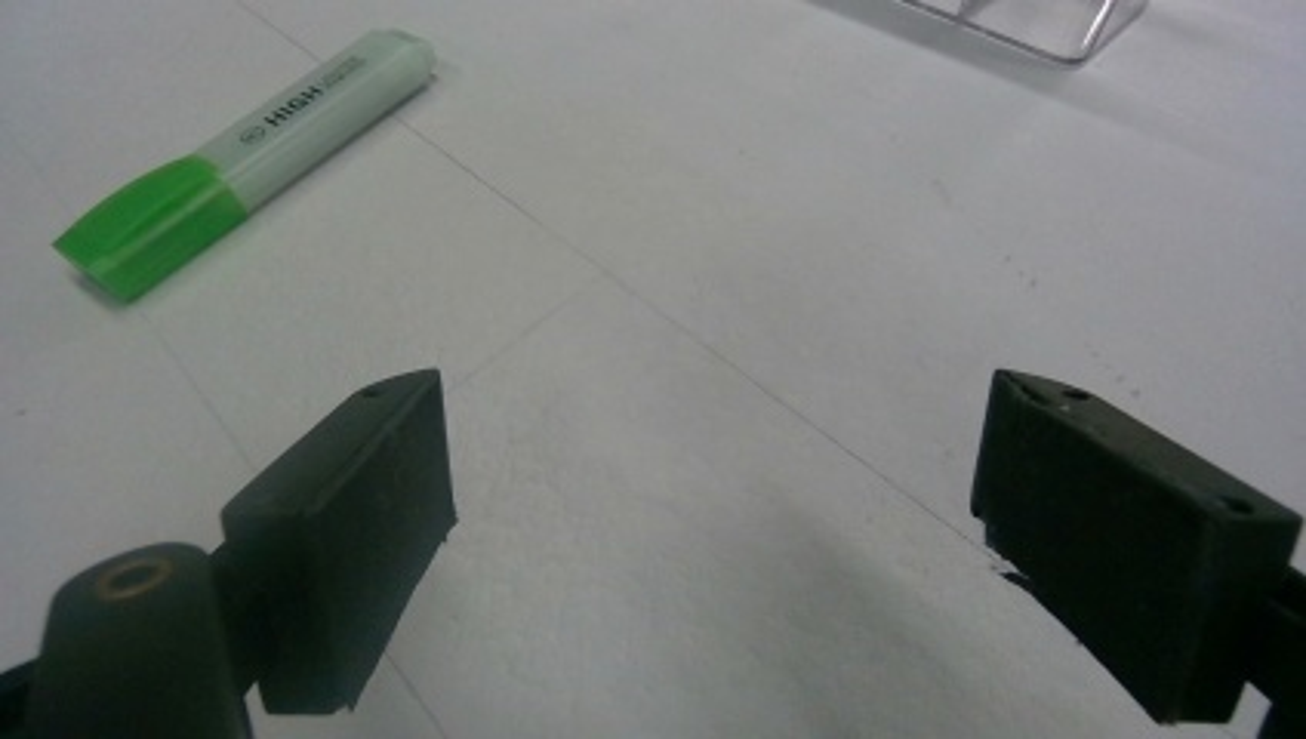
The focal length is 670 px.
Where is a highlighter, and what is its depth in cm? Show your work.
Position in the image: (244, 158)
Opposite edges: (227, 126), (277, 193)
Apparent size = √((277 − 227)² + (193 − 126)²) = 84 px
Physical size ≈ 2.4 cm
Distance from the camera = focal length × physical size / apparent size = 670 × 2.4 / 84 = 19.1 cm
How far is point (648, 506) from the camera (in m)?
0.140
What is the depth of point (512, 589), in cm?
13.1
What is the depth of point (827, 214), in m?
0.185
